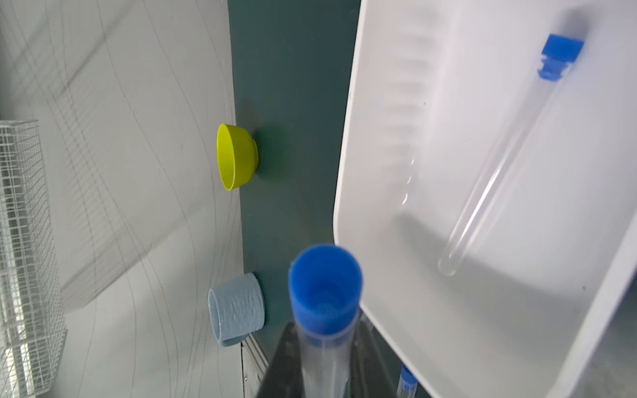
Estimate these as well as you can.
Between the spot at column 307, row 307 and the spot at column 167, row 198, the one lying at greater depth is the spot at column 167, row 198.
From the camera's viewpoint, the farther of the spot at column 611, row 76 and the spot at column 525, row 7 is the spot at column 525, row 7.
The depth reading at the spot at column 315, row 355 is 9cm.
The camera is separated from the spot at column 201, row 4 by 61cm.
